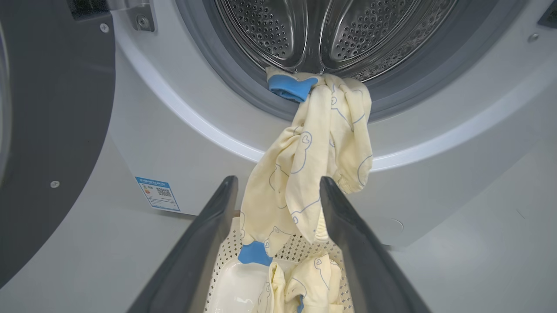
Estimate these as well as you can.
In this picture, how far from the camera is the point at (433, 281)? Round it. ~44 centimetres
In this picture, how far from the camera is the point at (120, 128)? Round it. ~28 centimetres
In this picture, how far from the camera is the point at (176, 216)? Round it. ~48 centimetres
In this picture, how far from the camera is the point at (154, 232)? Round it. ~44 centimetres
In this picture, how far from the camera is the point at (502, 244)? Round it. ~52 centimetres
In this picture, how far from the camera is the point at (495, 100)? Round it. ~24 centimetres
